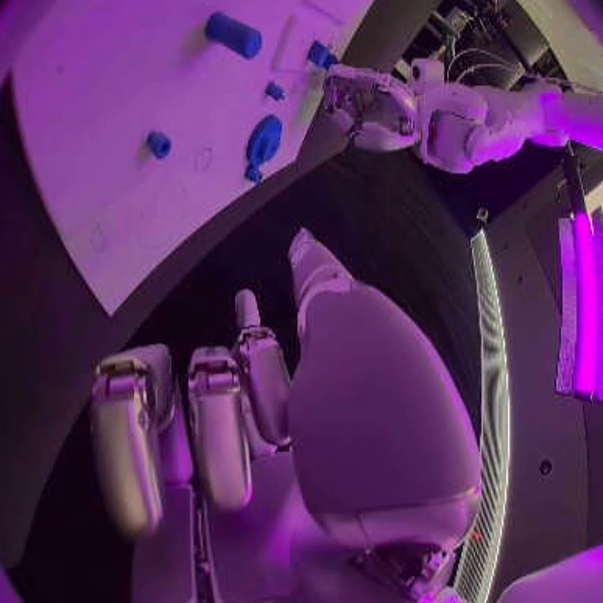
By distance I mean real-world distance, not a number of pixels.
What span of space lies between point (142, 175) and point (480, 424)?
1.747 metres

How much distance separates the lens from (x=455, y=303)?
50.81 inches

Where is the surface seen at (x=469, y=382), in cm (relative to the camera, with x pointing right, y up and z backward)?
(112.1, -40.8, -107.7)

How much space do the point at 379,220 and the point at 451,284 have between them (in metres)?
0.736

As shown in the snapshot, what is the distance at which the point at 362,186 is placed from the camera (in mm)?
1226

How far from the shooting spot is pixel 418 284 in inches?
44.79

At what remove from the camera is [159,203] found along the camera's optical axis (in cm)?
17.0

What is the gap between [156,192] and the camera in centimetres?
15.8

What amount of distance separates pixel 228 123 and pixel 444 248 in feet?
6.040

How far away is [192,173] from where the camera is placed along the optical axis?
0.188 m

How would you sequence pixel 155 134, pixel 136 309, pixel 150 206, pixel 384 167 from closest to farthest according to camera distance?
pixel 155 134, pixel 150 206, pixel 136 309, pixel 384 167

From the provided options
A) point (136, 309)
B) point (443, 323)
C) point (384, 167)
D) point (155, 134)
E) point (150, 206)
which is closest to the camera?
point (155, 134)

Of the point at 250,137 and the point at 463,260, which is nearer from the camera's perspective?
the point at 250,137

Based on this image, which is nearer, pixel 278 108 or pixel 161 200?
pixel 161 200

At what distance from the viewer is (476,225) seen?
1956 mm

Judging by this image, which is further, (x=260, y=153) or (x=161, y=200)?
(x=260, y=153)

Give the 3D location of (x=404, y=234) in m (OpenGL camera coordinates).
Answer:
(0.663, 0.361, -1.252)

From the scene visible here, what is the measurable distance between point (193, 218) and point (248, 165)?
99 mm

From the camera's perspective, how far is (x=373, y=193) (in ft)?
4.098

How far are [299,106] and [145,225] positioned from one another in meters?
0.255

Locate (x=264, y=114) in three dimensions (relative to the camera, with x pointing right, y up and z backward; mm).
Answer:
(-47, 188, -225)

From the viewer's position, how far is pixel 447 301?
1.243 meters

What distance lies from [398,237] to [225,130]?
1.230 m
